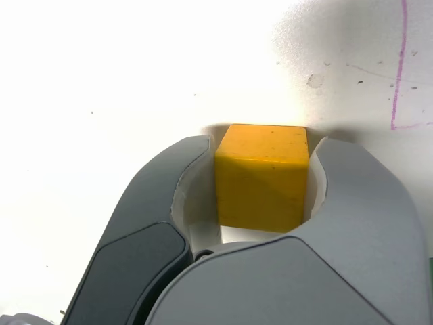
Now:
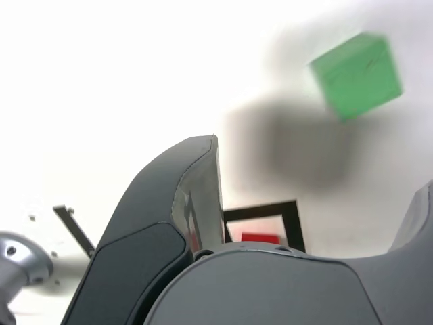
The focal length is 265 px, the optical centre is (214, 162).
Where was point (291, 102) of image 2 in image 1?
hidden
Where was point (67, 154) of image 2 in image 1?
hidden
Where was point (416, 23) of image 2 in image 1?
out of view
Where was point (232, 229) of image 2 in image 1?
out of view
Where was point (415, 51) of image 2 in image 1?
out of view
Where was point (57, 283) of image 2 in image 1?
out of view
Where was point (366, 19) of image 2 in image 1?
out of view
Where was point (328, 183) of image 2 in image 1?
out of view
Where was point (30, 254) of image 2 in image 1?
out of view
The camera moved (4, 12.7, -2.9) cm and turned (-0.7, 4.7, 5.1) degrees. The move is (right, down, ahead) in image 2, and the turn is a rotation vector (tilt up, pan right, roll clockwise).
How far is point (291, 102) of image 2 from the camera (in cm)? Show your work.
Match in image 1: hidden, so can't triangulate
Estimated depth ≈ 22.0 cm
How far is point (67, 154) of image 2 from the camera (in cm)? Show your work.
Match in image 1: hidden, so can't triangulate
Estimated depth ≈ 28.0 cm
